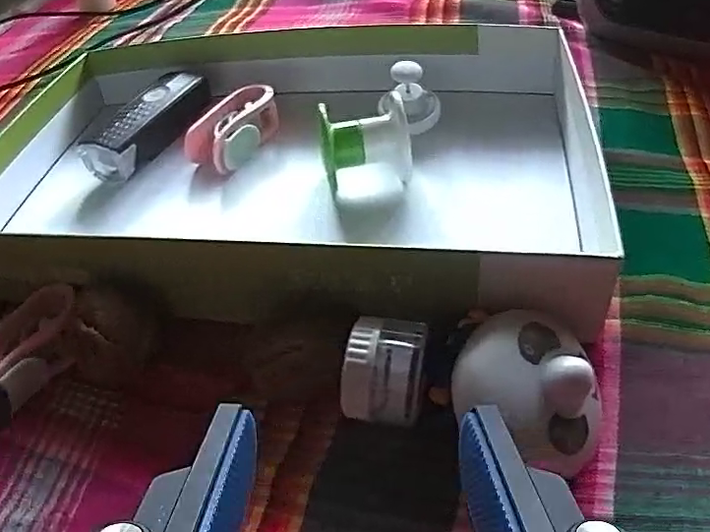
Q: quick one: does the pink clip move right or left to get to the white round toy?
A: right
Q: Going from the black bike light at pixel (138, 127) to the white round toy at pixel (526, 388), what are the camera-frame left/right, up/down and forward/back distances?
A: right by 0.130m, down by 0.087m and back by 0.104m
Q: Given the location of the small silver jar at pixel (382, 370), what camera-frame translation (left/right, up/down, forward/back) would bring the black bike light at pixel (138, 127) to it?
A: right by 0.097m, down by 0.084m and back by 0.096m
Q: Compared to the green spool, does the brown walnut-like ball lie to the left or the right in this wrist-camera image?
A: left
Q: Does the green spool have to move farther from or closer to the camera to get to the small silver jar?
A: closer
